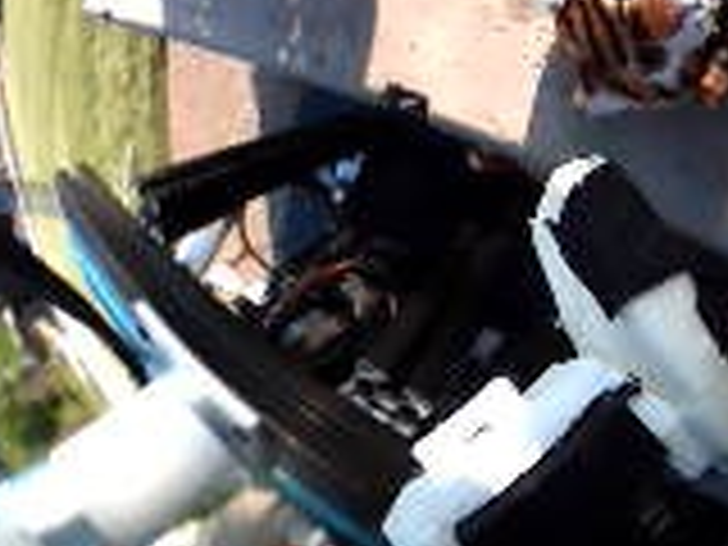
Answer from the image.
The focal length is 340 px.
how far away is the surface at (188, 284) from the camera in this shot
The depth is 0.255 m.
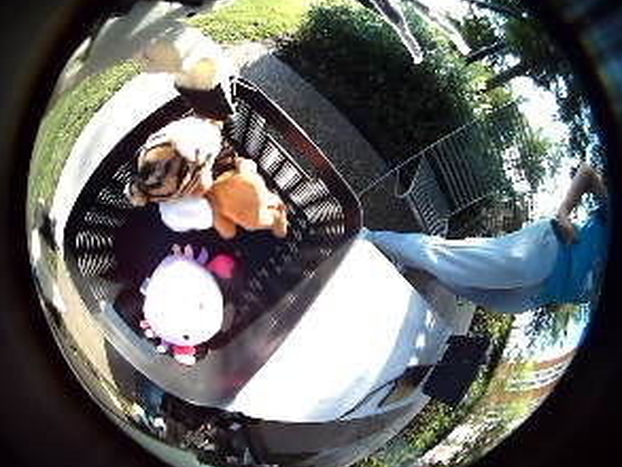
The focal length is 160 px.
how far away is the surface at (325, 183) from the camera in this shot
The depth is 0.226 m.
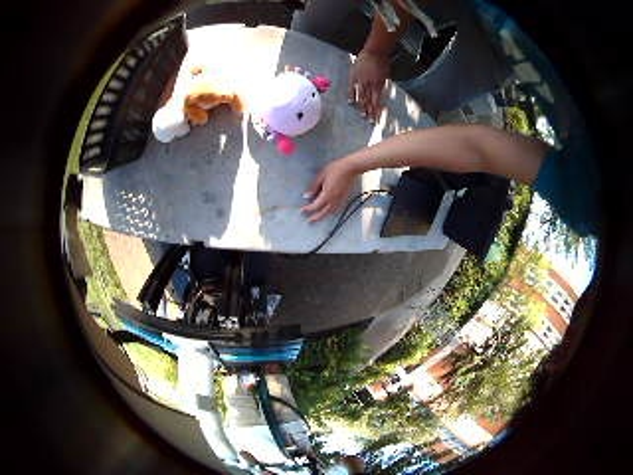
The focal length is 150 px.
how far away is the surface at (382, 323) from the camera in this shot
The depth is 2.282 m.
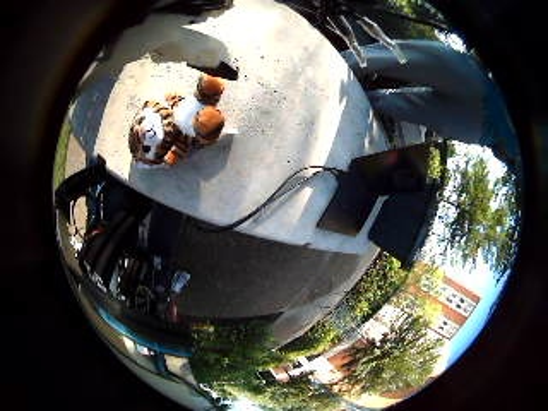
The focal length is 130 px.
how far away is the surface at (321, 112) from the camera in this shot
The depth is 0.281 m.
